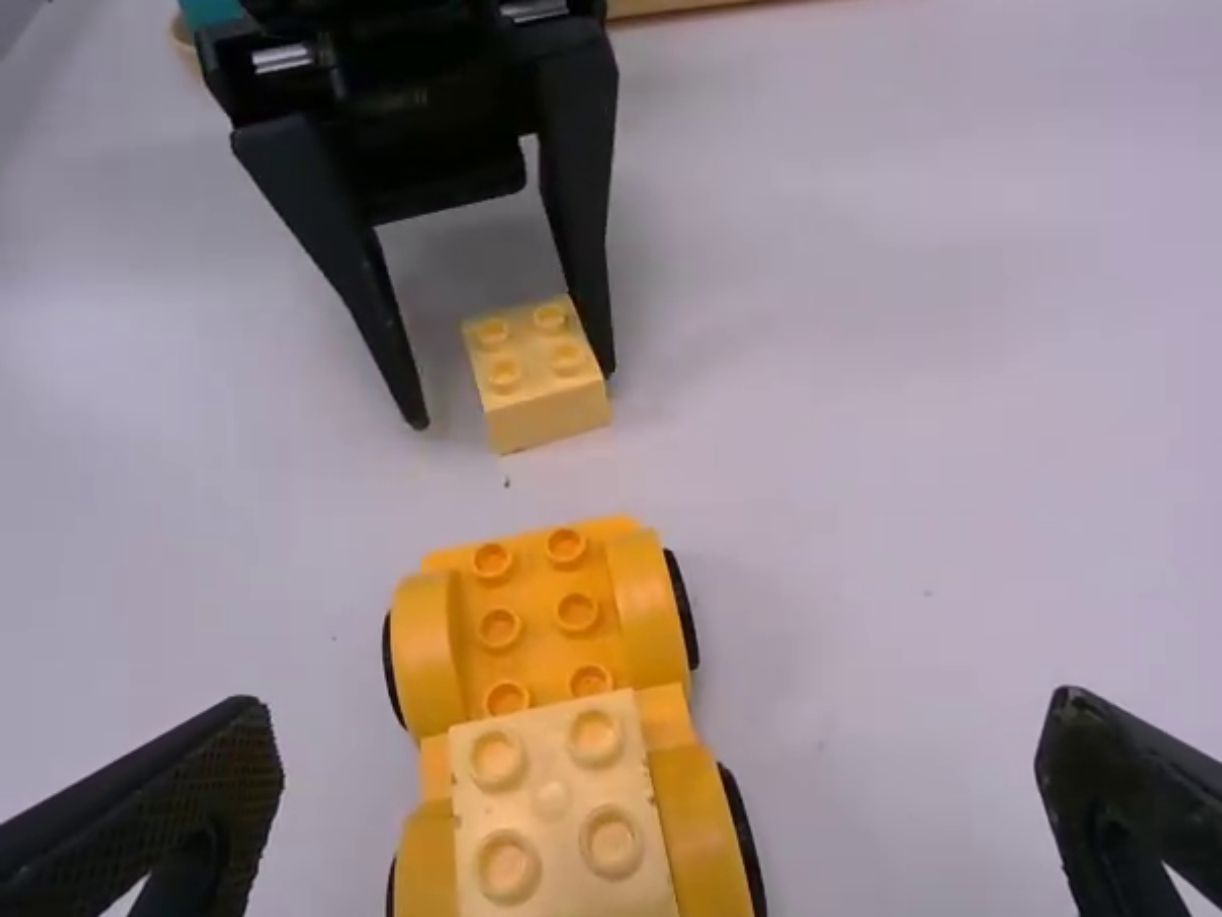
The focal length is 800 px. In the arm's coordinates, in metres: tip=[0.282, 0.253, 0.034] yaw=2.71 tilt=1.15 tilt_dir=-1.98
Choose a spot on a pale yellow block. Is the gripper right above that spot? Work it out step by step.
Pale yellow block: at (559, 841)
Where the gripper would land: (666, 819)
Gap right in the image: about -0.016 m
Gap up in the image: about -0.003 m
Image right, in the arm's axes = (cos(yaw), sin(yaw)) = (cos(2.71), sin(2.71)) = (-0.908, 0.418)
Image up, in the arm's axes = (-sin(yaw), cos(yaw)) = (-0.418, -0.908)
Move = gap right * image right + gap up * image up = -0.016 * (-0.908, 0.418) + (-0.003) * (-0.418, -0.908) = (0.016, -0.004) m
Goal = tip + move = (0.282, 0.253) + (0.016, -0.004) = (0.298, 0.249) m
Length of the move = sqrt(0.016^2 + (-0.004)^2) = 0.016 m
Lined up (within 0.02 m)? 0.016 < 0.02, so yes
